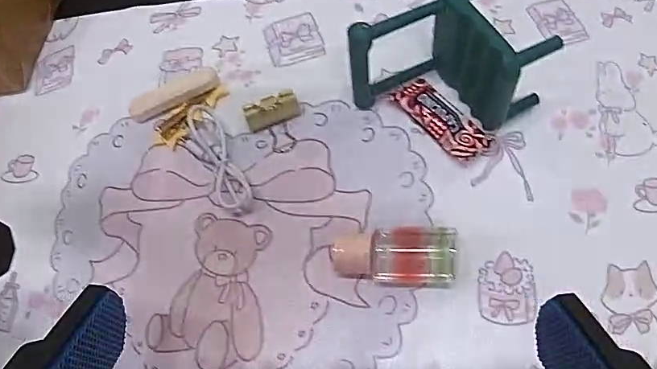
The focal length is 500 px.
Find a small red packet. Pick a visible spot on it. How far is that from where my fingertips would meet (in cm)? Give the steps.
Where the fingertips would meet: pixel (332, 288), depth ~ 12.9 cm
Small red packet: pixel (454, 131), depth ~ 27.3 cm
Forward = object depth - fingertip depth = 27.3 - 12.9 = 14.4 cm
Right of the fingertips ~ 7.0 cm
Down from the fingertips ~ -4.8 cm
Distance = sqrt(forward**2 + right**2 + down**2) = sqrt(14.4**2 + 7.0**2 + (-4.8)**2) = 16.7 cm
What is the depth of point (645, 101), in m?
0.277
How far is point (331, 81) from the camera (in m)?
0.307
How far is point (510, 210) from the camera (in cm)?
25.5
